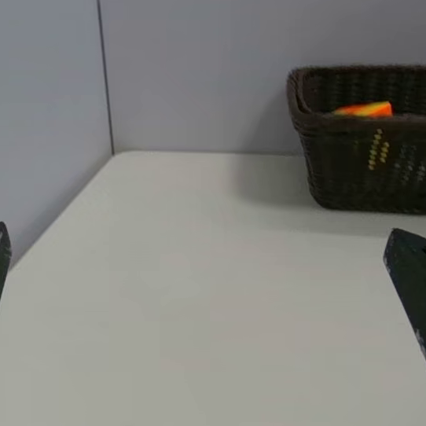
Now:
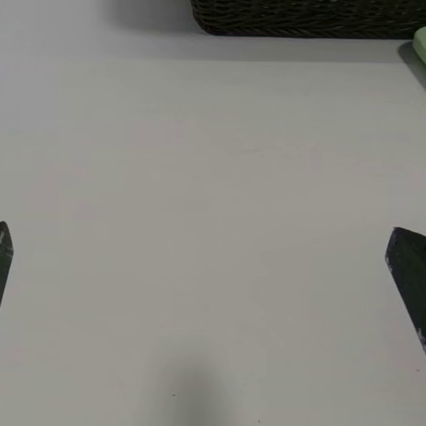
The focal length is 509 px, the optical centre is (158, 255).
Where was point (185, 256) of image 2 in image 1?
[296, 418]
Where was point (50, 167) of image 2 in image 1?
[180, 322]
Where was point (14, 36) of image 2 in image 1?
[155, 203]
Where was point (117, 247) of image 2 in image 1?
[235, 402]
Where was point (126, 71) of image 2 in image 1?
[248, 239]
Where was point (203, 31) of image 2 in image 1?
[319, 205]
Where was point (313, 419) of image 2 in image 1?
out of view
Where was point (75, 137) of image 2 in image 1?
[203, 297]
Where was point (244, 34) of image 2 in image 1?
[357, 210]
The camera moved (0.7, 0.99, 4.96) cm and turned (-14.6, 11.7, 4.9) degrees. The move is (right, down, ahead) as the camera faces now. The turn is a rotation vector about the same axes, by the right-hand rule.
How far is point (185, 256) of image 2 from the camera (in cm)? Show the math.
Same point in image 1: (296, 418)
Lens distortion: small
Without the rotation = (296, 418) rotated by (14.6, -11.7, -4.9) degrees = (192, 273)
Parallax in y = 273 − 256 = 17 px
Pixels from centre = 273 − 255 = 18 px
Depth = (focal length × move down − pixels from centre × move ahead) / parallax = (509 × 0.99 − 18 × 4.96) / 17 = (503.91 − 89.28) / 17 = 414.63 / 17 = 24.4 cm
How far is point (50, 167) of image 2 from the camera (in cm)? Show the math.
Same point in image 1: (180, 322)
Lens distortion: small
Without the rotation = (180, 322) rotated by (14.6, -11.7, -4.9) degrees = (75, 194)
Parallax in y = 194 − 167 = 27 px
Pixels from centre = 194 − 255 = -61 px
Depth = (focal length × move down − pixels from centre × move ahead) / parallax = (509 × 0.99 − (-61) × 4.96) / 27 = (503.91 − (-302.56)) / 27 = 806.47 / 27 = 29.9 cm
